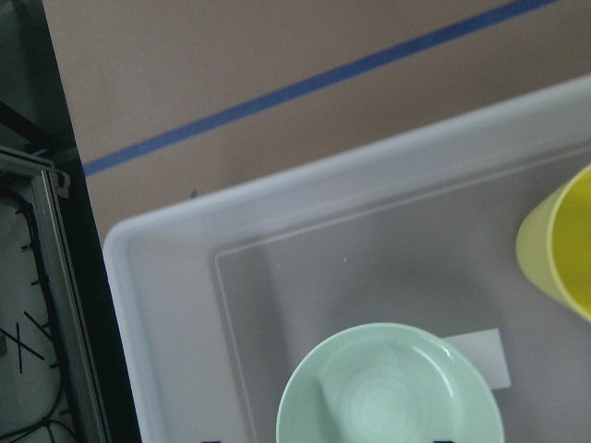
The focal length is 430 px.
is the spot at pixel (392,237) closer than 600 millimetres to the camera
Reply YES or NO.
YES

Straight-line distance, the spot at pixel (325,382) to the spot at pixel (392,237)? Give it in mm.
I get 98 millimetres.

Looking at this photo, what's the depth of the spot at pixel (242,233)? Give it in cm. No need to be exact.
About 28 centimetres.

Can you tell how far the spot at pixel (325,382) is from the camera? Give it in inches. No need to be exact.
Depth: 10 inches.

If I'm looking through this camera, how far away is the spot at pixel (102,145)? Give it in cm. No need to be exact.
Estimated at 30 centimetres.

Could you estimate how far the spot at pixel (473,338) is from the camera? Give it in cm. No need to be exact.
25 centimetres, roughly.

